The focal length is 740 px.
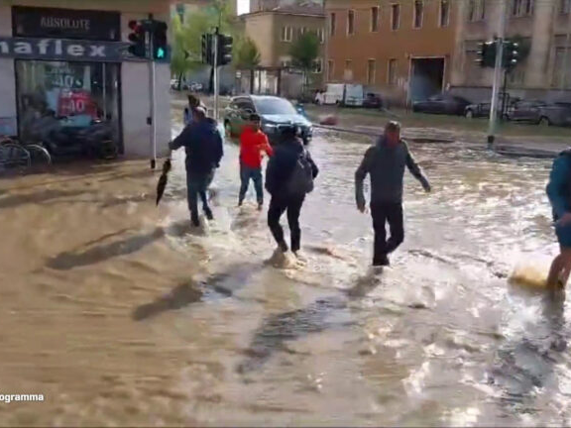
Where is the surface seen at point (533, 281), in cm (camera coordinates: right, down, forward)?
(264, 72, 795)

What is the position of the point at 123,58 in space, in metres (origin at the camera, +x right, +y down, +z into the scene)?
(-3.72, -3.56, 16.77)

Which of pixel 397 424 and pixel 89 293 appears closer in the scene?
pixel 397 424

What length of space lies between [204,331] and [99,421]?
5.66 ft

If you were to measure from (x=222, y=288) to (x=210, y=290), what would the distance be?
0.47 ft

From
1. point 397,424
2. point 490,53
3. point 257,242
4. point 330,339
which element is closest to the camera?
point 397,424

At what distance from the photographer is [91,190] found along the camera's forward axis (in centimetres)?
1293

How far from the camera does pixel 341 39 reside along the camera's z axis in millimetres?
61668

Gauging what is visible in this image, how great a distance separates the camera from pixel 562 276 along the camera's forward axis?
7632 millimetres

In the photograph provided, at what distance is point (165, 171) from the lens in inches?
439

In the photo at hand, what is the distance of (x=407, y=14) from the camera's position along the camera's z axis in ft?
173

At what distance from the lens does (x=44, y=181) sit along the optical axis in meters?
13.7

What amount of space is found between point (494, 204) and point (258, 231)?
17.1ft

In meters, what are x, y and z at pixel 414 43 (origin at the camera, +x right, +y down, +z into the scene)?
(9.10, -12.04, 52.21)

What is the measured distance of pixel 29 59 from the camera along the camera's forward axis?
1596cm

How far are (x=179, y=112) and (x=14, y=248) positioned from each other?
30.3m

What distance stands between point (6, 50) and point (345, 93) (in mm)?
38302

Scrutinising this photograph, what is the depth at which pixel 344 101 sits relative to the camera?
51858 millimetres

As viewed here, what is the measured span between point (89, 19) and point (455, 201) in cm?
900

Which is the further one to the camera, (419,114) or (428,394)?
(419,114)

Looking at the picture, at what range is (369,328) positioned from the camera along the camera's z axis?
6.44m

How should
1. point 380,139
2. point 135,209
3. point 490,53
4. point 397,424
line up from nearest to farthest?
point 397,424
point 380,139
point 135,209
point 490,53

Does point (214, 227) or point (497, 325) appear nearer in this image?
point (497, 325)
